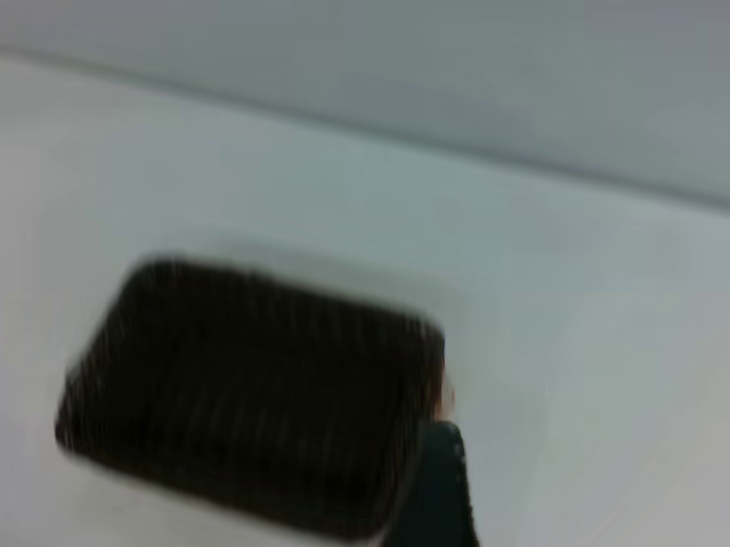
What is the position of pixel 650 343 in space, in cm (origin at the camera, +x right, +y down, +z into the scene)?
(26.5, 5.8, 63.4)

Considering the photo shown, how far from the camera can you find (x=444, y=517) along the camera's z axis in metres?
0.092

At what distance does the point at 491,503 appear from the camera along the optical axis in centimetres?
56.4

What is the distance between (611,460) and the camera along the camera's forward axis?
1.901ft

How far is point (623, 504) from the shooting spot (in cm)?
56.0

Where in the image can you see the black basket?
(251, 393)

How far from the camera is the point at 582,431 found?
59.3 centimetres

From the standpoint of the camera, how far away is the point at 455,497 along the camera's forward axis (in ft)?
0.319

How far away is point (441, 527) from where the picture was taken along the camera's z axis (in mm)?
90

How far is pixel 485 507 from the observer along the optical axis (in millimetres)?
563
